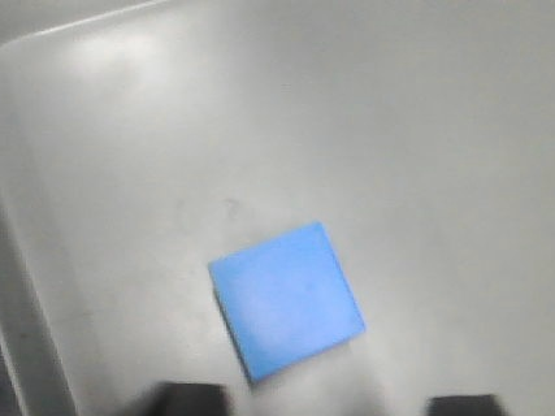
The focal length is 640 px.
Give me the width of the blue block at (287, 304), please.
Something like 3.6 cm.
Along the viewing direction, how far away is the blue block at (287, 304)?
Roughly 18.2 cm.
